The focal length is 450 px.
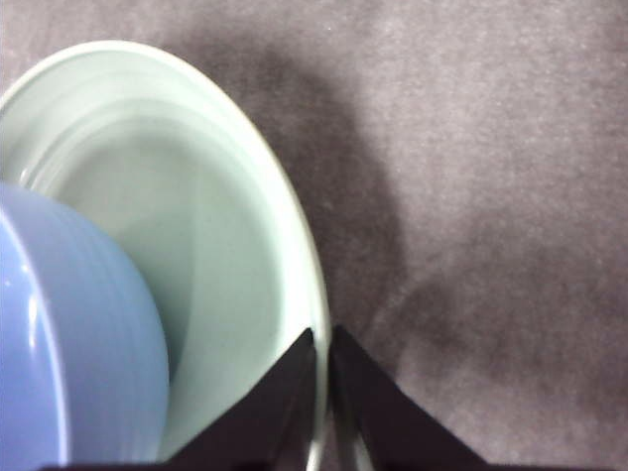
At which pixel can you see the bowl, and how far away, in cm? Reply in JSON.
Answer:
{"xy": [56, 346], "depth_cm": 10.0}

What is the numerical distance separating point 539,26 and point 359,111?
0.176 ft

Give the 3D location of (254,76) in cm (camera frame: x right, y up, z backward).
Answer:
(-2.2, 5.8, -16.4)

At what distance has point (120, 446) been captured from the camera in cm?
11.3

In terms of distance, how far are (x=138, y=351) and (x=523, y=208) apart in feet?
0.357

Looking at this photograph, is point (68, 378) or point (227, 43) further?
point (227, 43)

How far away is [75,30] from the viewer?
22.3 centimetres

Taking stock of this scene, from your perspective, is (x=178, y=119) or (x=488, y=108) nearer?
(x=488, y=108)

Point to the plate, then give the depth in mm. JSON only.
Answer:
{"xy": [195, 236], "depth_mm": 151}

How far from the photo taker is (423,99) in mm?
132

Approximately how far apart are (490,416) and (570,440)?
18 mm

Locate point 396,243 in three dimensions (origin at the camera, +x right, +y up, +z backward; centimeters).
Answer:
(2.4, -0.2, -13.2)

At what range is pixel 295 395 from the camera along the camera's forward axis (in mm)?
86

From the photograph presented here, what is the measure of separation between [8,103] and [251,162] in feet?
0.336

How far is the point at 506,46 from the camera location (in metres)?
0.122

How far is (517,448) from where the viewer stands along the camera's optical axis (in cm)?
11.2

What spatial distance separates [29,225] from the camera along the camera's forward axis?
0.113 m

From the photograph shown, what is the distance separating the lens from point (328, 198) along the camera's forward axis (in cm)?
14.4

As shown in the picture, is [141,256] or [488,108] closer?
[488,108]
